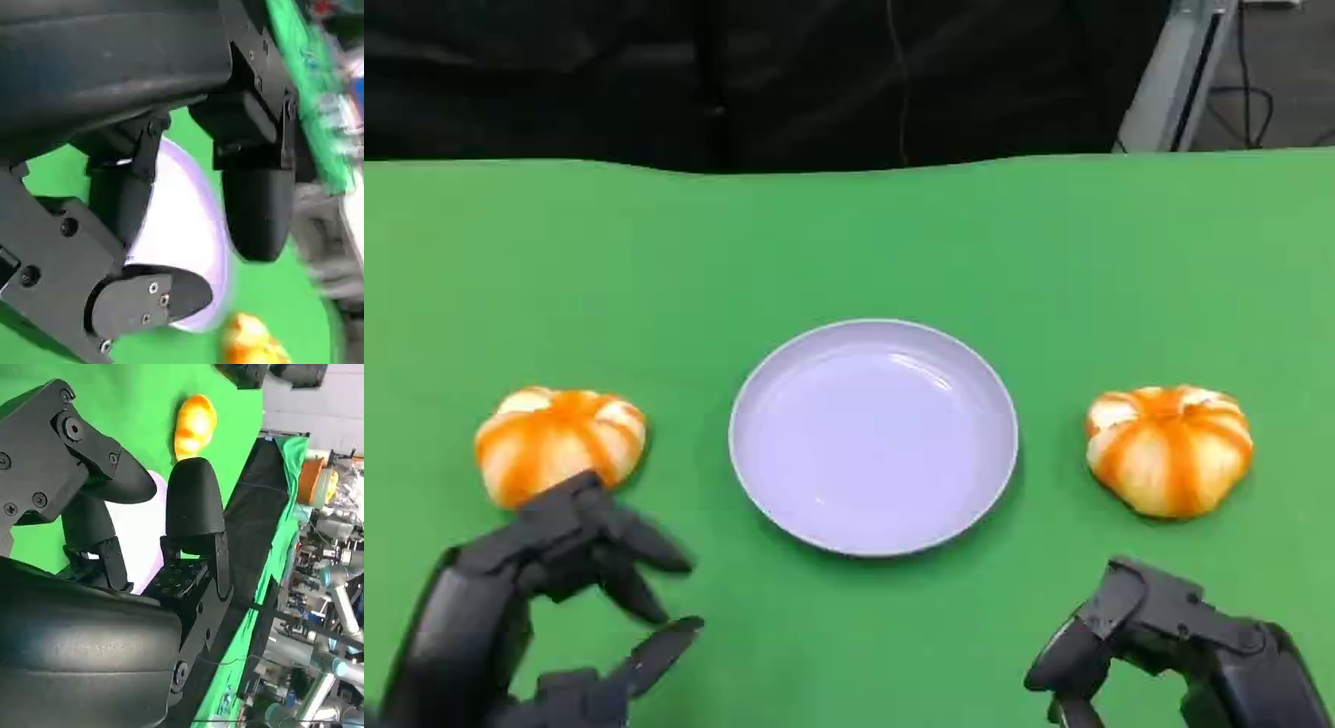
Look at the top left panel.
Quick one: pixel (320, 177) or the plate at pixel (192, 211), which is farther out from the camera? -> Pixel (320, 177)
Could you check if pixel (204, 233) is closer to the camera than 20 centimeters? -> No
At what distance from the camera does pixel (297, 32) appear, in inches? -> 39.0 inches
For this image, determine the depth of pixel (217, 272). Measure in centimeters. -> 44.2 centimeters
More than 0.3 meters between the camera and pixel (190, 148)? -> Yes
